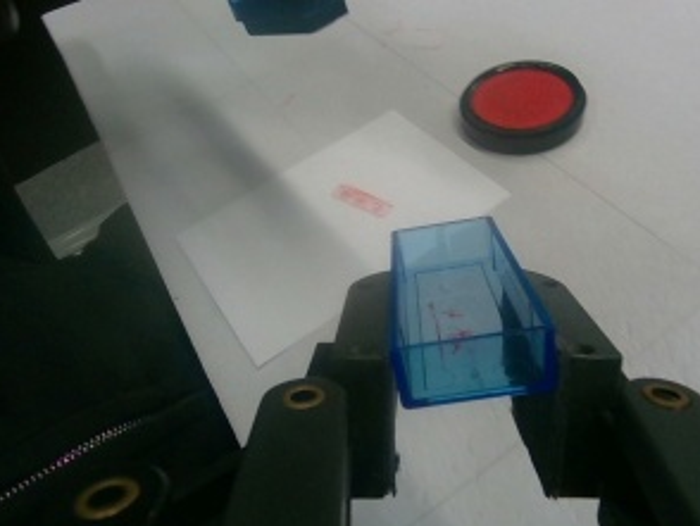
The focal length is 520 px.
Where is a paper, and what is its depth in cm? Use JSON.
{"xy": [286, 246], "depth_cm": 26.5}
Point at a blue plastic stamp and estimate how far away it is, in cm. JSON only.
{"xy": [472, 343], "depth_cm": 7.8}
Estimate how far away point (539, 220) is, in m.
0.25
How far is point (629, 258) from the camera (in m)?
0.23
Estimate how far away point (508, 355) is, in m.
0.08
